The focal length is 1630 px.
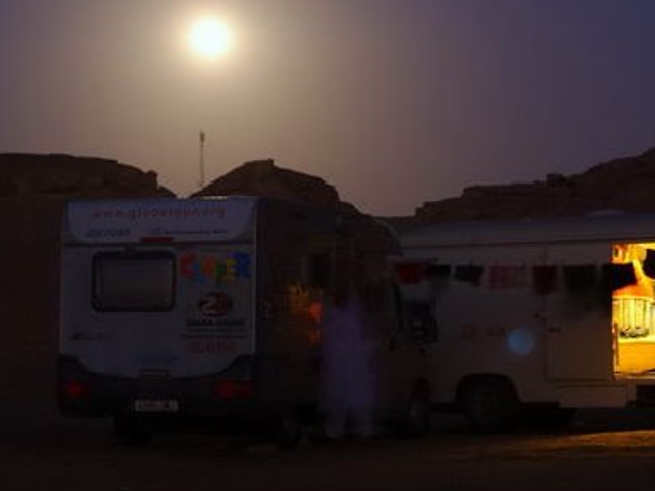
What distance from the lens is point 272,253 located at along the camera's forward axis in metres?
17.1

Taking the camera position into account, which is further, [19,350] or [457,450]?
[19,350]

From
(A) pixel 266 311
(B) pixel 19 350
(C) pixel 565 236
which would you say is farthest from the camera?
(B) pixel 19 350

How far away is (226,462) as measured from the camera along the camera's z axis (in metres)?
17.0

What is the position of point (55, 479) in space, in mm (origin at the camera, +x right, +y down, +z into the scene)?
(-2470, 2128, 14989)

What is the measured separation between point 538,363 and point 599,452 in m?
4.35

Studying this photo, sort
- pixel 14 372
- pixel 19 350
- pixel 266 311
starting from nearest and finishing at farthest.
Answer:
pixel 266 311
pixel 14 372
pixel 19 350

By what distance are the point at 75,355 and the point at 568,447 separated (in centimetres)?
539

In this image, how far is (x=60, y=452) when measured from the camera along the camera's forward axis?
17901 millimetres

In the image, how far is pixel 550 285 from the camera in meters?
20.9

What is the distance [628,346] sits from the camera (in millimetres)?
21542

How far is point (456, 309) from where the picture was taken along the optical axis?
21761 millimetres

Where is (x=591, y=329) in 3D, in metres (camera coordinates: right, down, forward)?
(3.34, 1.07, 20.61)

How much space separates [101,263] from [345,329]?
2.92 meters

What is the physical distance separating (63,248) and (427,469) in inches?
187

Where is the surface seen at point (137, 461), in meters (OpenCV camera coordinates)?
(-1.96, 2.22, 17.00)

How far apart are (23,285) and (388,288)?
46.0 metres

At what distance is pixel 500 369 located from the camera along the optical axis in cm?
2129

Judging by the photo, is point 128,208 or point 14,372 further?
point 14,372

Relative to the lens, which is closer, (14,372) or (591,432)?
(591,432)

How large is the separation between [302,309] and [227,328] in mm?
1128

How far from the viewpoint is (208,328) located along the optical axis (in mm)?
17014

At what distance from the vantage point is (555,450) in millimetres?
17273
